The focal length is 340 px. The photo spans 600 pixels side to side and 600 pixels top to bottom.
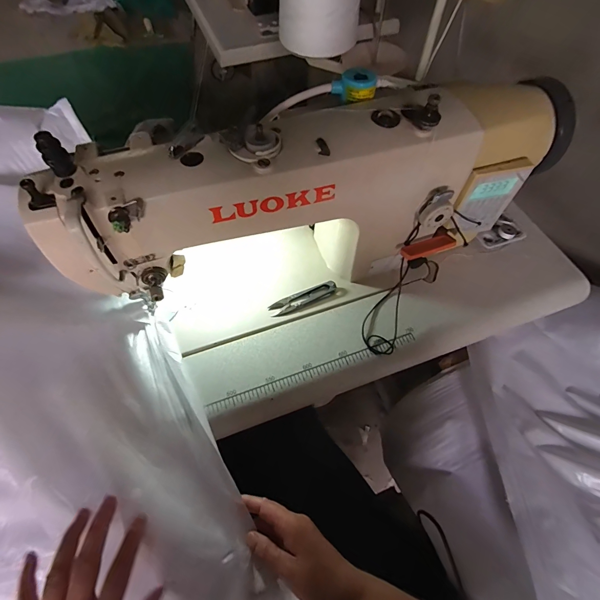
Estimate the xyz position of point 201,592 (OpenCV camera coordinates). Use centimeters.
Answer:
(-9.7, 28.7, 33.6)

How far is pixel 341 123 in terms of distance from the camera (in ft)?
1.14

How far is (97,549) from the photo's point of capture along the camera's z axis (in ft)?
0.99

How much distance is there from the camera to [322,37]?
0.67 metres

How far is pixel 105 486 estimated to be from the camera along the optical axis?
1.146ft

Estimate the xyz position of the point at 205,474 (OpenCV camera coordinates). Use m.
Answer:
(-0.105, 0.192, 0.376)

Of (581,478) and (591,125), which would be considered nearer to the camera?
(581,478)

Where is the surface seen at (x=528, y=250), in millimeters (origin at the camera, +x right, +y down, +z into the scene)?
(371, -80, 555)

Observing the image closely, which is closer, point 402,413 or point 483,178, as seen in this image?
point 483,178

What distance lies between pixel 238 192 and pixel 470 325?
0.37 meters

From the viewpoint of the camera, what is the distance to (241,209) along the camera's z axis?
0.33 m

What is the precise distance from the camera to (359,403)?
116.6 centimetres

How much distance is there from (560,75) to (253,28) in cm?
80.0

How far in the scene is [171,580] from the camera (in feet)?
1.10

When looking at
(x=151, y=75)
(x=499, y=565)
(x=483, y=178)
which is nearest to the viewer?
(x=483, y=178)

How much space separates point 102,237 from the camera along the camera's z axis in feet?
1.01

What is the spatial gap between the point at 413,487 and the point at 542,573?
0.20m

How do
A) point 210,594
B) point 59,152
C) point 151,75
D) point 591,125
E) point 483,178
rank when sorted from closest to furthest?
point 59,152
point 210,594
point 483,178
point 591,125
point 151,75

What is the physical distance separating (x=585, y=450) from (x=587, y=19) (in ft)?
2.49

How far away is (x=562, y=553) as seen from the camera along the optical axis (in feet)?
1.61

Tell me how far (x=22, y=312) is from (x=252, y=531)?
1.238 ft

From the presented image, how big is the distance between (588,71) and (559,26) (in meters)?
0.11

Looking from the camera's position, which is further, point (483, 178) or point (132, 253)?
point (483, 178)
